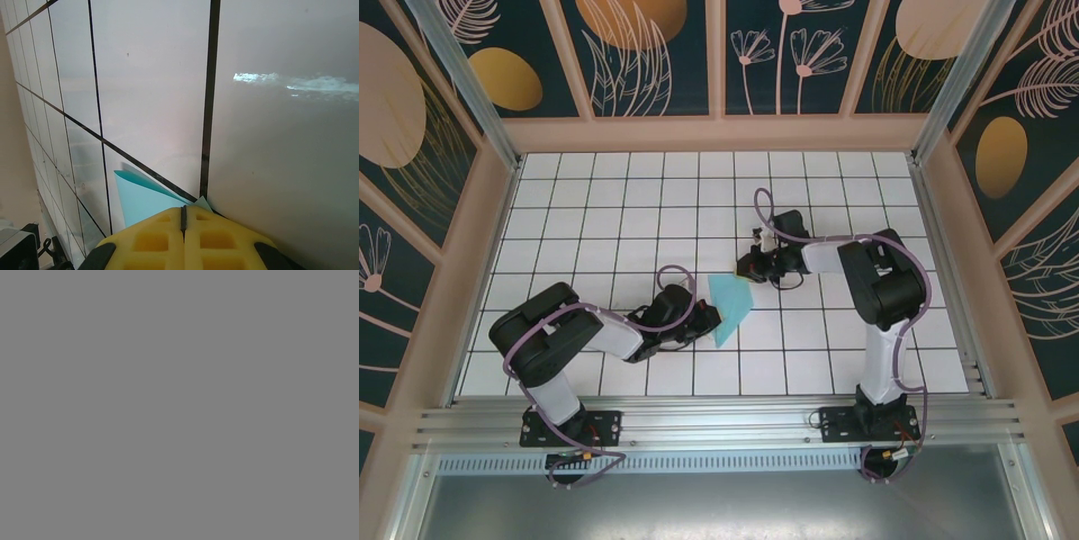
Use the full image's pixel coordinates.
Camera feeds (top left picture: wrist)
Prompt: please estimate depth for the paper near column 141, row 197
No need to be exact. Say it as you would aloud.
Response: twelve centimetres

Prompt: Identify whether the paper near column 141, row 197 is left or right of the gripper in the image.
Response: left

